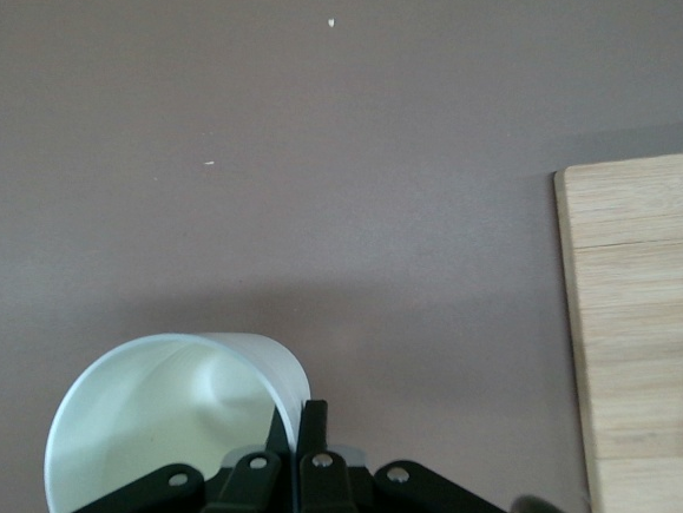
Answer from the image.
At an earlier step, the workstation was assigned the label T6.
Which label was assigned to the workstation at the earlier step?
T6

Please give distance of the spot at pixel (x=471, y=273) from the cup at (x=173, y=426). Roughly is fine. Reply in plain English.
It comes to 199 millimeters.

The spot at pixel (x=675, y=304) — depth? Roughly is fine. Reply in plain English.
It's 279 millimeters away.

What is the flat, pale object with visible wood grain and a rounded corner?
It is a wooden board.

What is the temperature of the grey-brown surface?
The temperature of the surface cannot be determined from the photograph.

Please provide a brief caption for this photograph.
Black gripper holding a pale cup

